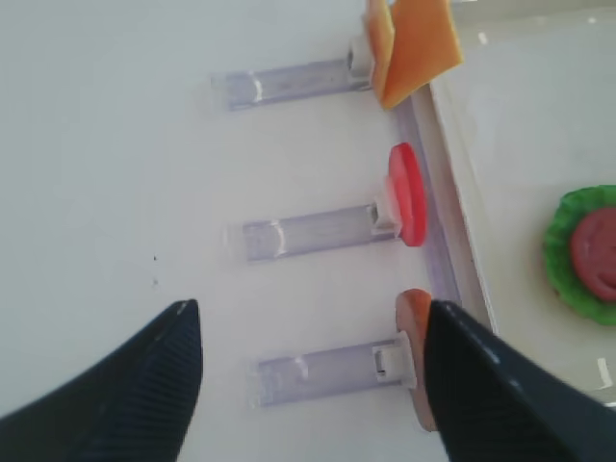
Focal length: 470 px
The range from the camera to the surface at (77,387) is 7.8cm.
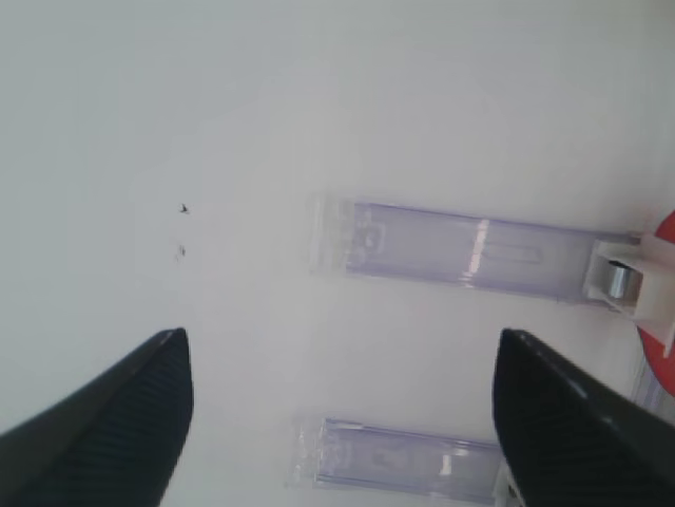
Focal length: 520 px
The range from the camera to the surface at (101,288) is 24.9cm.
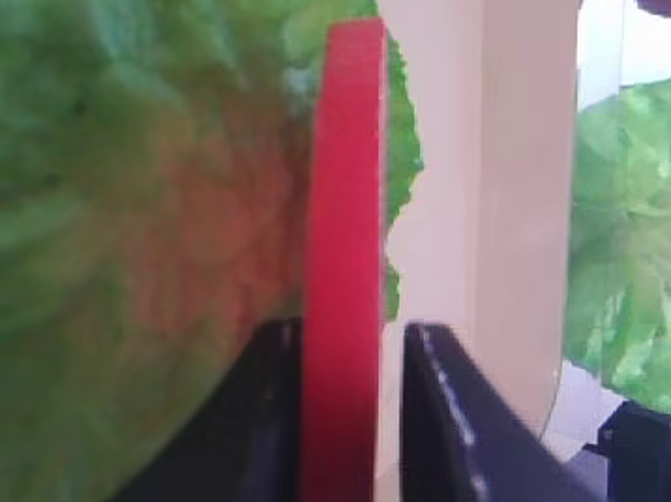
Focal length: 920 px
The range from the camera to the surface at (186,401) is 15.7cm.
